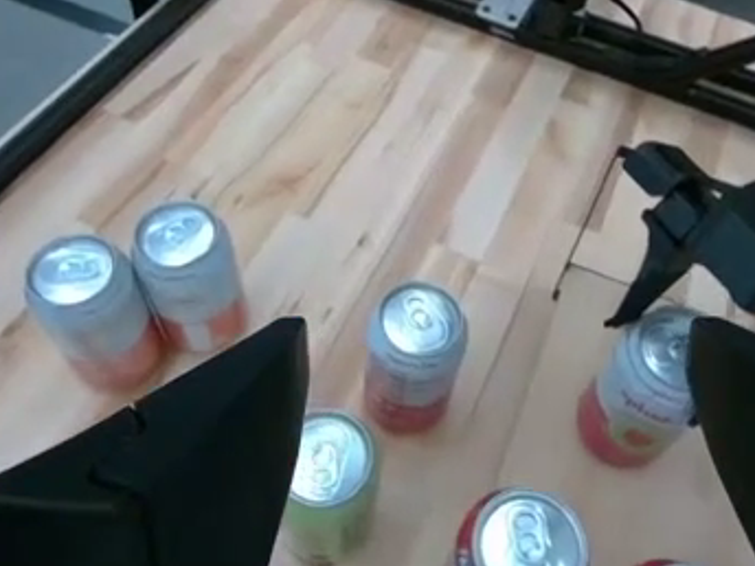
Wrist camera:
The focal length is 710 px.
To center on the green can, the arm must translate left.
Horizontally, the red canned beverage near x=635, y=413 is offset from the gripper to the right.
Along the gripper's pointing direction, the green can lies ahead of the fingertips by 20.7cm.
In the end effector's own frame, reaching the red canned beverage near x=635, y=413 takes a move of 11.0cm right, 19.4cm down and 26.8cm forward.
